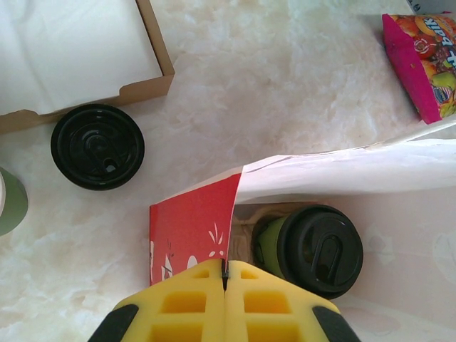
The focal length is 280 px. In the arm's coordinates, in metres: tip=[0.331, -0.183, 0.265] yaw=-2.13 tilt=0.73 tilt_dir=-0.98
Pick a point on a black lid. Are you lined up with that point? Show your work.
Black lid: pixel (97, 142)
Where the gripper would land if it went straight down: (150, 242)
Error right in the picture ≈ -0.065 m
Error up in the picture ≈ 0.108 m
Picture right, in the arm's axes = (cos(yaw), sin(yaw)) = (cos(-2.13), sin(-2.13)) = (-0.531, -0.848)
Picture up, in the arm's axes = (-sin(yaw), cos(yaw)) = (0.848, -0.531)
Move = error right × picture right + error up × picture up = -0.065 × (-0.531, -0.848) + 0.108 × (0.848, -0.531) = (0.126, -0.002) m
Target = tip + move = (0.331, -0.183) + (0.126, -0.002) = (0.457, -0.185) m
Length of the move = √(0.126² + (-0.002)²) = 0.126 m
Lined up (within 0.02 m)? 0.126 ≥ 0.02, so no
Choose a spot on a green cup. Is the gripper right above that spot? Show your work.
Green cup: pixel (13, 195)
Where the gripper would land if it went straight down: (150, 242)
Error right in the picture ≈ -0.122 m
Error up in the picture ≈ 0.042 m
Picture right, in the arm's axes = (cos(yaw), sin(yaw)) = (cos(-2.13), sin(-2.13)) = (-0.531, -0.848)
Picture up, in the arm's axes = (-sin(yaw), cos(yaw)) = (0.848, -0.531)
Move = error right × picture right + error up × picture up = -0.122 × (-0.531, -0.848) + 0.042 × (0.848, -0.531) = (0.100, 0.081) m
Target = tip + move = (0.331, -0.183) + (0.100, 0.081) = (0.431, -0.102) m
Length of the move = √(0.100² + 0.081²) = 0.129 m
Lined up (within 0.02 m)? 0.129 ≥ 0.02, so no
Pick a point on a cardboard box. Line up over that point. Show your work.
Cardboard box: pixel (138, 92)
Where the gripper would land if it went straight down: (150, 242)
Error right in the picture ≈ -0.026 m
Error up in the picture ≈ 0.166 m
Picture right, in the arm's axes = (cos(yaw), sin(yaw)) = (cos(-2.13), sin(-2.13)) = (-0.531, -0.848)
Picture up, in the arm's axes = (-sin(yaw), cos(yaw)) = (0.848, -0.531)
Move = error right × picture right + error up × picture up = -0.026 × (-0.531, -0.848) + 0.166 × (0.848, -0.531) = (0.155, -0.066) m
Target = tip + move = (0.331, -0.183) + (0.155, -0.066) = (0.486, -0.249) m
Length of the move = √(0.155² + (-0.066)²) = 0.168 m
Lined up to begin with (within 0.02 m)? 0.168 ≥ 0.02, so no
